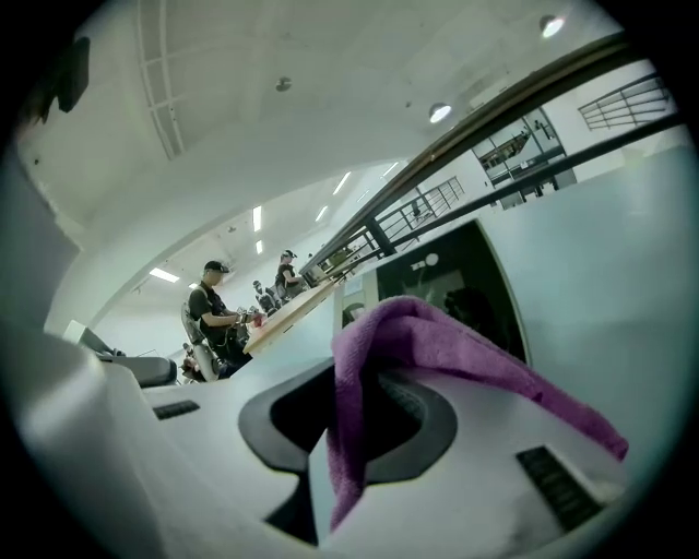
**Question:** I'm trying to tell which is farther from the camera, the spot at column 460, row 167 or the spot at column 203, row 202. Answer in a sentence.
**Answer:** Between the spot at column 460, row 167 and the spot at column 203, row 202, the object deeper in the scene is the spot at column 460, row 167.

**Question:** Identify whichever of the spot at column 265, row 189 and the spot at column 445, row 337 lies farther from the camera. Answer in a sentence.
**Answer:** Of the spot at column 265, row 189 and the spot at column 445, row 337, the one with the larger depth is the spot at column 265, row 189.

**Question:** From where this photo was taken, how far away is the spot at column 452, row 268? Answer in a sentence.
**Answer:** The distance from the camera to the spot at column 452, row 268 comes out to 0.10 metres.

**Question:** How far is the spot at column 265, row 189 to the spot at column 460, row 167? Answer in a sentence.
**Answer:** The real-world distance between the spot at column 265, row 189 and the spot at column 460, row 167 is approximately 6.21 metres.

